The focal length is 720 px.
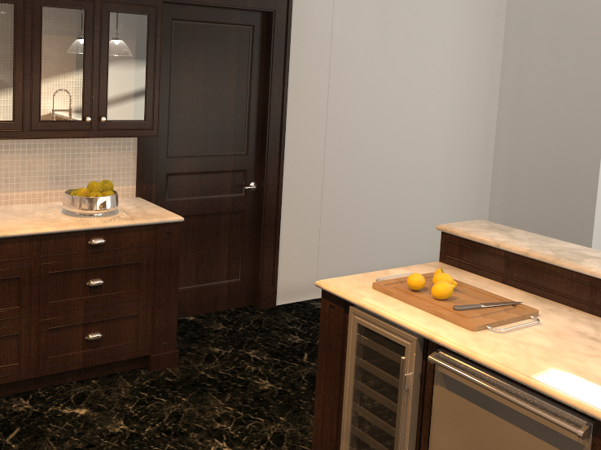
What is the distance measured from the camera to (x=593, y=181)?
19.5ft

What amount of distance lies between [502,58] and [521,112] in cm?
53

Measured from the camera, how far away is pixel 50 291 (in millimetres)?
3830

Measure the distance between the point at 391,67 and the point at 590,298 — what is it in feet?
10.4

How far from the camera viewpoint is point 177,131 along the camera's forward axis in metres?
4.83

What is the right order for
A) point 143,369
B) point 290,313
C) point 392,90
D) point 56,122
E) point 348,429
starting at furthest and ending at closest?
point 392,90, point 290,313, point 143,369, point 56,122, point 348,429

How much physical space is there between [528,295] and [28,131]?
267 cm

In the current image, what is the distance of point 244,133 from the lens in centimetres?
514

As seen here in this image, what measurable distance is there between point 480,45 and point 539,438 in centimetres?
460

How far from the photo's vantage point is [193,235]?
5.08 metres

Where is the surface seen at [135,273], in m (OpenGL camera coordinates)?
(-0.94, -0.28, -4.11)

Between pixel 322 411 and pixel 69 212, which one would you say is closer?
pixel 322 411

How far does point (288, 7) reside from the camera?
5.00 metres

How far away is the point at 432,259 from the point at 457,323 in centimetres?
379

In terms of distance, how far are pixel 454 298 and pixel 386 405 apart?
500mm

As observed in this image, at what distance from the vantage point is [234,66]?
4.98 metres

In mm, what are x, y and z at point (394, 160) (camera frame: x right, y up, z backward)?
(773, 533, -5953)

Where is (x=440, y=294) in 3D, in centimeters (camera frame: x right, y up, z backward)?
(54, -27, -291)

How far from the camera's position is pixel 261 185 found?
5.26 metres

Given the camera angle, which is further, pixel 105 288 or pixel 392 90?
pixel 392 90

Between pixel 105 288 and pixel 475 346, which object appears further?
pixel 105 288

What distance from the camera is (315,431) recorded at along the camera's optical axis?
10.8 feet

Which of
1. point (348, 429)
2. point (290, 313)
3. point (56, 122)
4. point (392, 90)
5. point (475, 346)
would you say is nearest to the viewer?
point (475, 346)
